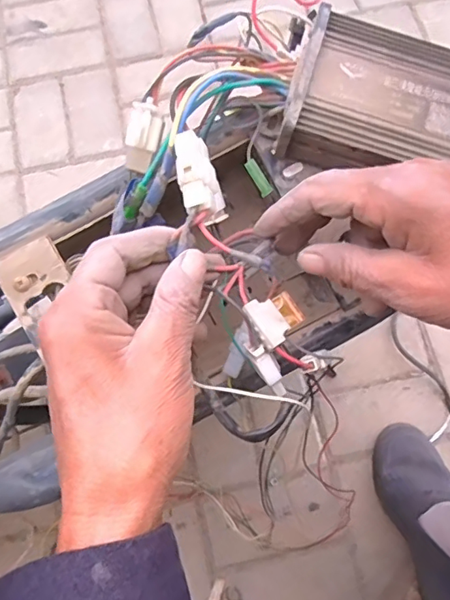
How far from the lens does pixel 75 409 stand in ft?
0.669

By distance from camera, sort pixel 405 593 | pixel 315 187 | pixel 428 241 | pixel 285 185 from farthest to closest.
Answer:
pixel 405 593 → pixel 285 185 → pixel 315 187 → pixel 428 241

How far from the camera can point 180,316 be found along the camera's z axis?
0.747 feet

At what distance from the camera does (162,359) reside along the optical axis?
213 millimetres

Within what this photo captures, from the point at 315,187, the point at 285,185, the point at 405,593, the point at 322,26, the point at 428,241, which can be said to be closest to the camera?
the point at 428,241

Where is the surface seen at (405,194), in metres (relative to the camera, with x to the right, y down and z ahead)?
(0.075, -0.044, 0.212)

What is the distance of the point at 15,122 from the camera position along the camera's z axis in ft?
3.144

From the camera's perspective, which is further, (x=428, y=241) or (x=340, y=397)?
(x=340, y=397)

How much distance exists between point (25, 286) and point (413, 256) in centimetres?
21.9

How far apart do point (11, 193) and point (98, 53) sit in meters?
0.336

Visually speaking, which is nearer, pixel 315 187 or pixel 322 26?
pixel 315 187

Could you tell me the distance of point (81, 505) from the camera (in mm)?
194

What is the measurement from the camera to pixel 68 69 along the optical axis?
0.995 metres

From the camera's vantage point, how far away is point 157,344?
218 millimetres

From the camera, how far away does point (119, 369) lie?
210 mm

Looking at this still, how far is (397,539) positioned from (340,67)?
0.665 metres

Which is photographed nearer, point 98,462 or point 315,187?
point 98,462

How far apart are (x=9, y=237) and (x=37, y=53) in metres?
0.871

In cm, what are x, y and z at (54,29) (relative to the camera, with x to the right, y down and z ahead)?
(-34.2, -54.4, 102.6)

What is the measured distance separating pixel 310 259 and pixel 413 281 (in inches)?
2.19

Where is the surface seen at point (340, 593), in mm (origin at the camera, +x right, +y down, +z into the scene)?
(161, 408, 704)

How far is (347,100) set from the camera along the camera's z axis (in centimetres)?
27.1

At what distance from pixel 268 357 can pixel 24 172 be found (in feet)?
2.628
